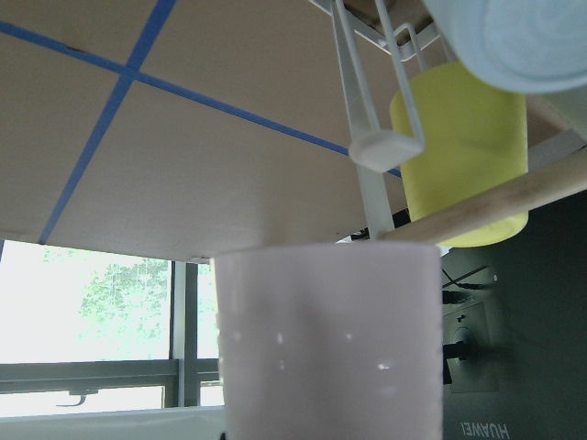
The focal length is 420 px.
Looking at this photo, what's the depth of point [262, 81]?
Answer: 33.5 centimeters from the camera.
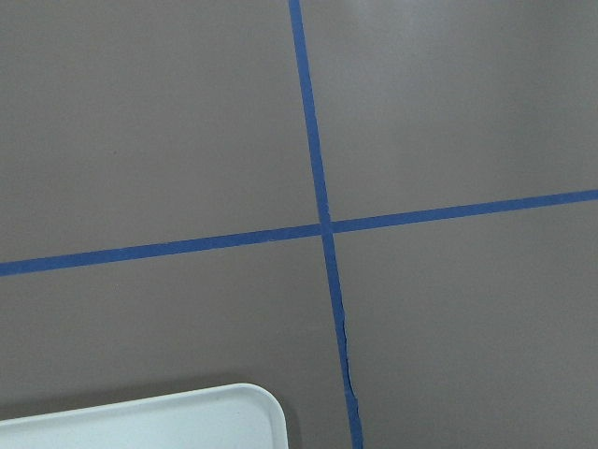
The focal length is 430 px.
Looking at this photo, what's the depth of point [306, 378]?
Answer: 35.6 centimeters from the camera.
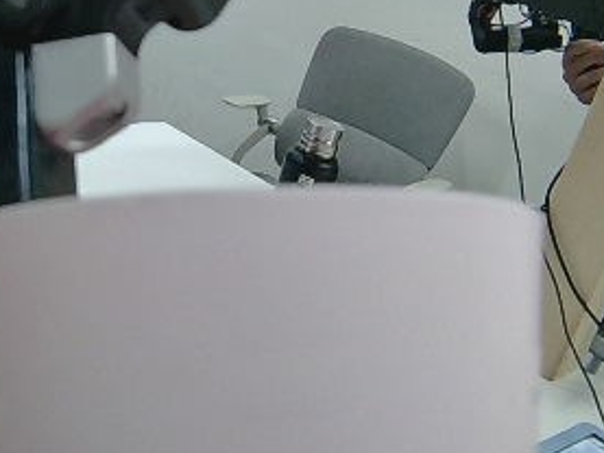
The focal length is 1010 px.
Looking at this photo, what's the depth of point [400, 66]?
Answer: 263.3 centimeters from the camera.
